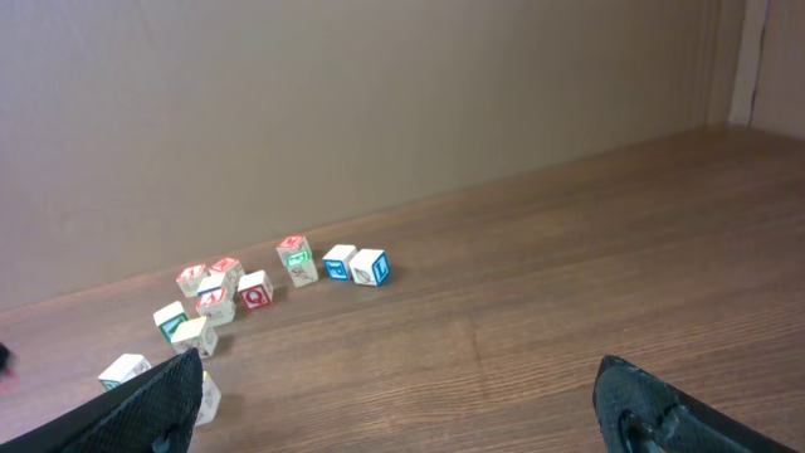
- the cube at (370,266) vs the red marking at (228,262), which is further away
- The red marking
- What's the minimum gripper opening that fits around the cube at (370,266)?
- 4.2 cm
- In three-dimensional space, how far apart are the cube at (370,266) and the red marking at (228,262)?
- 21.1 cm
